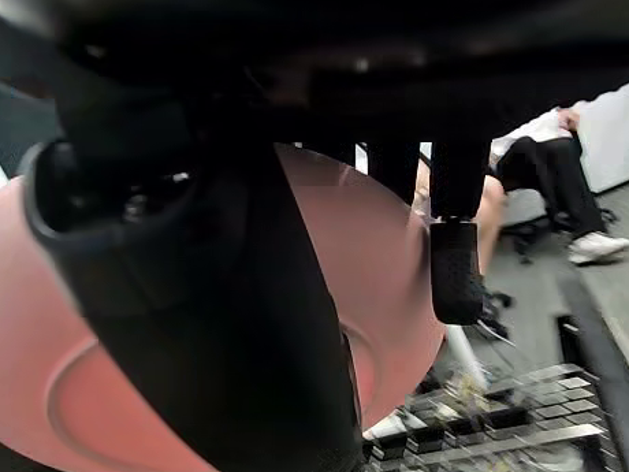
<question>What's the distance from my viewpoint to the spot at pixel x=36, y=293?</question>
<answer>~0.097 m</answer>
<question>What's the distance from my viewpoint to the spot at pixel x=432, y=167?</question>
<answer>~0.101 m</answer>
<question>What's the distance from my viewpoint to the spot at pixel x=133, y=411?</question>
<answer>~0.118 m</answer>
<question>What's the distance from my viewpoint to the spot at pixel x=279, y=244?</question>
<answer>~0.062 m</answer>
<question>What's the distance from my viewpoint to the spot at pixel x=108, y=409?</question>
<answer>~0.117 m</answer>
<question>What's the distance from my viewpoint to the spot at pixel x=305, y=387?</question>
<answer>~0.067 m</answer>
